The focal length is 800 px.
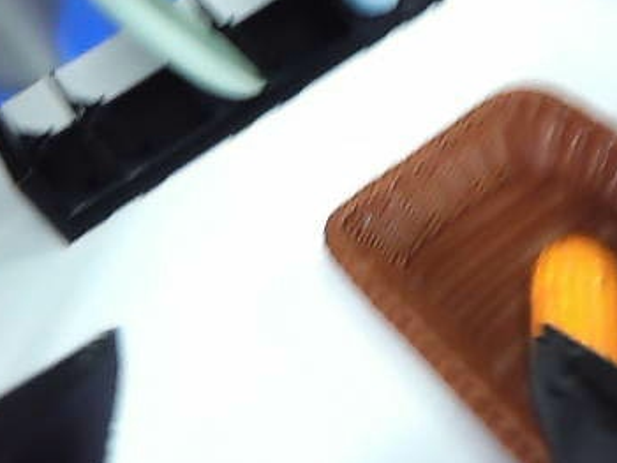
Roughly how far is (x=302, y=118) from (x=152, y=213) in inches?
5.92

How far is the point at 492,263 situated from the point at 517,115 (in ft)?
0.35

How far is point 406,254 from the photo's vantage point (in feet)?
1.85

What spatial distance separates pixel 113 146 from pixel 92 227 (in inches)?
2.81

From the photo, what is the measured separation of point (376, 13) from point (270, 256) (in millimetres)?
243

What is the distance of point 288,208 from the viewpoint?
0.63 meters

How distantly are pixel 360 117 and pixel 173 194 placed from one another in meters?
0.17

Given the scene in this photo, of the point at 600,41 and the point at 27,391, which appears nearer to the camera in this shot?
the point at 27,391

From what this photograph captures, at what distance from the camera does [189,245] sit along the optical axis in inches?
25.17

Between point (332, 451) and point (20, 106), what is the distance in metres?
0.50

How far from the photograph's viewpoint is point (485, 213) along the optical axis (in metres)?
0.57

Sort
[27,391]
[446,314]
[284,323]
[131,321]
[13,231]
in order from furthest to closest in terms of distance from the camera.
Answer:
1. [13,231]
2. [131,321]
3. [284,323]
4. [446,314]
5. [27,391]

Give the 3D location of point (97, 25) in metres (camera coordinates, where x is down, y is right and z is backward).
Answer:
(-0.216, -0.220, -0.835)

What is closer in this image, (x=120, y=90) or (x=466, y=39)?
(x=466, y=39)

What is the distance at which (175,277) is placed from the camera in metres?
0.62

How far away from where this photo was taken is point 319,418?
0.52 m

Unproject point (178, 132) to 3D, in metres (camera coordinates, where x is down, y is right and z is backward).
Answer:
(-0.085, -0.111, -0.688)

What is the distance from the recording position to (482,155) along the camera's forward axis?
0.56 m

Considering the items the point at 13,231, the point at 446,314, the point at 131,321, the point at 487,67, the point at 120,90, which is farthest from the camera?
the point at 120,90

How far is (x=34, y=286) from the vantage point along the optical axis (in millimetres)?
660

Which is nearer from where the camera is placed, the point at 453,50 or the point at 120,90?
the point at 453,50

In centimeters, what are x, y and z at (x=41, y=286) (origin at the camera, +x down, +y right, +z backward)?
(4.4, -21.6, -65.8)

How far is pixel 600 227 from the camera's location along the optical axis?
0.54 metres
